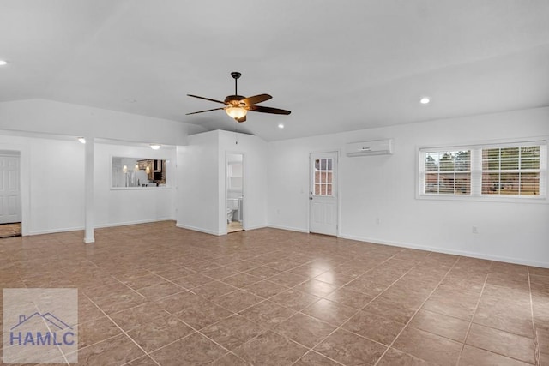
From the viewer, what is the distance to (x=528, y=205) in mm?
4520

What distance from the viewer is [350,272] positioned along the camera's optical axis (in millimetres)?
4246

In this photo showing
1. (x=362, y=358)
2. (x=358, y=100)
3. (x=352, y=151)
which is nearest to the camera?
(x=362, y=358)

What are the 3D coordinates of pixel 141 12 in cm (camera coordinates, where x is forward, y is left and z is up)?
(256, 120, 153)

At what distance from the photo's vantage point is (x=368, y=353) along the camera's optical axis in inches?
89.7

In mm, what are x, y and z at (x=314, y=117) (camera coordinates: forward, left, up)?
(6305, -884, 1463)

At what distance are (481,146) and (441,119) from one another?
32.0 inches

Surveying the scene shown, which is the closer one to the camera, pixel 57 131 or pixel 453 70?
pixel 453 70

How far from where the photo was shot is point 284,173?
25.9 ft

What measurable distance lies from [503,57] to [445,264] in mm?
3086

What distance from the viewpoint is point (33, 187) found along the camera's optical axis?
7.06 metres

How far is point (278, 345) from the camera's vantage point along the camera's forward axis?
2377 millimetres

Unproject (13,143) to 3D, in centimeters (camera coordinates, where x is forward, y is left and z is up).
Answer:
(682, 626, 95)

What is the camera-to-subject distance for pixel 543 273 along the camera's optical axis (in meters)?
4.19

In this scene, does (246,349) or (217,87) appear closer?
(246,349)

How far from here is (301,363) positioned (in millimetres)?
2150

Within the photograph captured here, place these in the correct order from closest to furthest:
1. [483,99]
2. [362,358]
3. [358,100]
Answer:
[362,358], [483,99], [358,100]

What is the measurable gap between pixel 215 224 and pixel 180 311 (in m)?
4.13

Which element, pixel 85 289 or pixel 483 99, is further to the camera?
pixel 483 99

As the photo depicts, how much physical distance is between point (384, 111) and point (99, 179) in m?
7.68

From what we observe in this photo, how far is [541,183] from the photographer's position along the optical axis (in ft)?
14.8

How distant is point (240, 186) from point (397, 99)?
6215 mm

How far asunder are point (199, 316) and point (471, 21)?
389cm
